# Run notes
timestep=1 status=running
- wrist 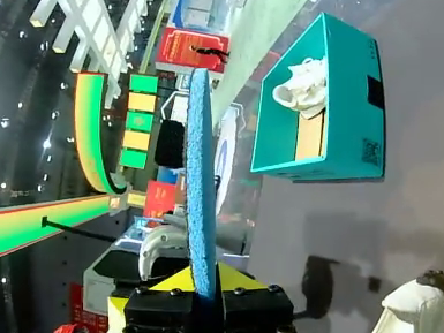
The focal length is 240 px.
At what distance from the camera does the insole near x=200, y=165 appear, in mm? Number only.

88

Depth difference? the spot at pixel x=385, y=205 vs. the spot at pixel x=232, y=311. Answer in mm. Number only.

277

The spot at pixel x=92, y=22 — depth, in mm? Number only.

6045

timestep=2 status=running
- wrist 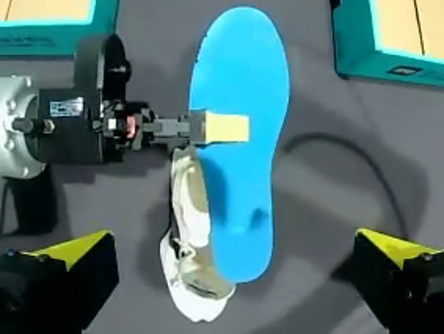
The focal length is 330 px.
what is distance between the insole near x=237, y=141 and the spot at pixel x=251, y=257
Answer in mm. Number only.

114

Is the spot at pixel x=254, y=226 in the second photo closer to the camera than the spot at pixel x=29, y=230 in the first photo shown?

yes

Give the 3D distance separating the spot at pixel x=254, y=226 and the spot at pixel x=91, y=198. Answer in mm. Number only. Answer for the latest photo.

325

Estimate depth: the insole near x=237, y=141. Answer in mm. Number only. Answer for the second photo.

277

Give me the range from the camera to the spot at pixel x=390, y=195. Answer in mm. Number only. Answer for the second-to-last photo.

344

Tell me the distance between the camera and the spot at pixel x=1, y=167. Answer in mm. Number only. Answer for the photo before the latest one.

4412

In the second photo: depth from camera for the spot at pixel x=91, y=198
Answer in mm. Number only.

516

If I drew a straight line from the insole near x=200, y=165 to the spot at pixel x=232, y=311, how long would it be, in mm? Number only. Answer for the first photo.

53

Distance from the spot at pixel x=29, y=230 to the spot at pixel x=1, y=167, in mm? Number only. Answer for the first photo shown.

1993

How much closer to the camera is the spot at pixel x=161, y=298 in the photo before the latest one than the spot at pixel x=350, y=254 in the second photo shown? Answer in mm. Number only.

494

